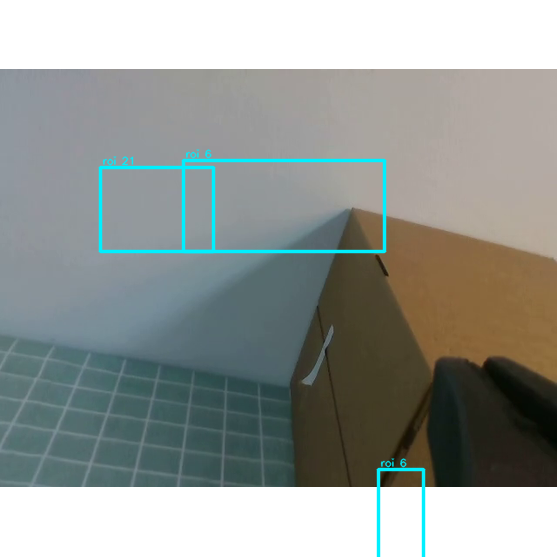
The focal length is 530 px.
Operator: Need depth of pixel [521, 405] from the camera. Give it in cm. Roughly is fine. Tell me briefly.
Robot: Maybe 9 cm.
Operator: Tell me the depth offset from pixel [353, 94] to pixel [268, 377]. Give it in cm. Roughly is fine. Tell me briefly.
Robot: Close to 20 cm.
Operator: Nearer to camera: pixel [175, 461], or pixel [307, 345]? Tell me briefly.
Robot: The closer one is pixel [175, 461].
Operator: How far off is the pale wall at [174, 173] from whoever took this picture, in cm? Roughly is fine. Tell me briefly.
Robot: 58 cm from the camera.
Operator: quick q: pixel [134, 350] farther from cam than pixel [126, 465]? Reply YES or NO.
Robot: YES
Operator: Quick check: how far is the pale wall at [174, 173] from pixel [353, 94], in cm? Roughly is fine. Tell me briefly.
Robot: Around 21 cm.
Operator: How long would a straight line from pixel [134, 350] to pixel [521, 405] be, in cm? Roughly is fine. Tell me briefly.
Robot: Looks like 66 cm.
